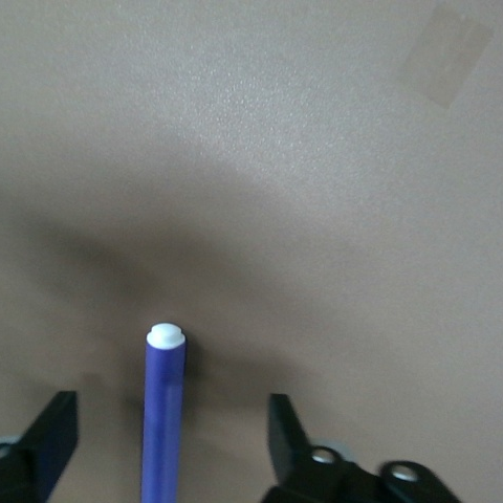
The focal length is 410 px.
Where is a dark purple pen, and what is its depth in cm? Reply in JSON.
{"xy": [165, 413], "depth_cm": 15.7}
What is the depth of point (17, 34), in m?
0.137
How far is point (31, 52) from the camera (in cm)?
13.8
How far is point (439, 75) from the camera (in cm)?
14.1
